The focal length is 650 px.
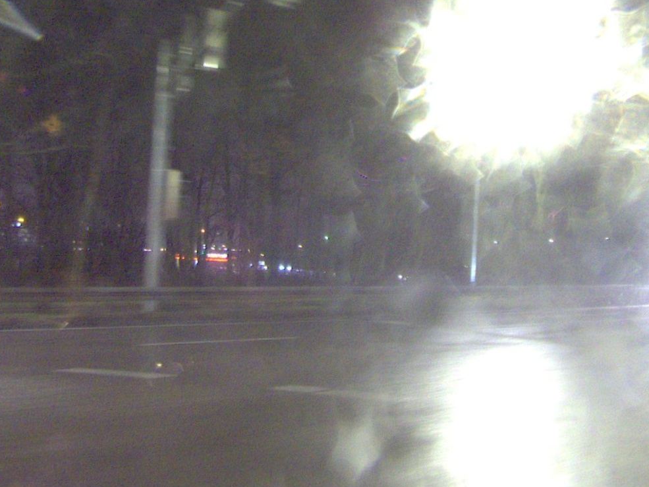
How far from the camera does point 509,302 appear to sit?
2154 centimetres

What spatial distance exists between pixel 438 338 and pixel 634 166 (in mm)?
21439

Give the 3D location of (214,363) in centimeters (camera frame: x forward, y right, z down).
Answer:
(839, -145, 151)

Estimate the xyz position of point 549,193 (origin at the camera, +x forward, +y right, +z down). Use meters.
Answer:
(34.55, 11.65, -2.47)

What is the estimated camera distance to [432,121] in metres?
21.4

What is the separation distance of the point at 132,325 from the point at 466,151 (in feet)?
42.9

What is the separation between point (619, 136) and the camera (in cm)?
3064

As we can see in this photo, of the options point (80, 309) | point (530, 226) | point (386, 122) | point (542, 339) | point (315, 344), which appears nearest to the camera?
point (315, 344)

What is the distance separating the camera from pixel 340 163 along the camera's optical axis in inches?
868

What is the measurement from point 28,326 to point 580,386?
10510 mm

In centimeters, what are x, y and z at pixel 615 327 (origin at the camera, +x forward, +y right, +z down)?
(1480, 643, 178)

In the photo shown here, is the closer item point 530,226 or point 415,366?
point 415,366

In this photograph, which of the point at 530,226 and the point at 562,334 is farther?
the point at 530,226

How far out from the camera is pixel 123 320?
46.0 ft

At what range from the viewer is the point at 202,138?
2081 centimetres

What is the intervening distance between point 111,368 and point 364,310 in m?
10.4

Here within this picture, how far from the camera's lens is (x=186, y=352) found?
9379 mm

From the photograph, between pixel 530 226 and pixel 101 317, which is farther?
pixel 530 226

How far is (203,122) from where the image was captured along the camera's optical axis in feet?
63.4

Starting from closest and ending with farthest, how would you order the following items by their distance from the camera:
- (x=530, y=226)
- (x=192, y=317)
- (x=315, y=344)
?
1. (x=315, y=344)
2. (x=192, y=317)
3. (x=530, y=226)

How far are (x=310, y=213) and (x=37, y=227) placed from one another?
1089 centimetres

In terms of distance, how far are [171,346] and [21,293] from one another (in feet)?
18.6

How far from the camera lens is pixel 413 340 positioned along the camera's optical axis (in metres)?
11.4
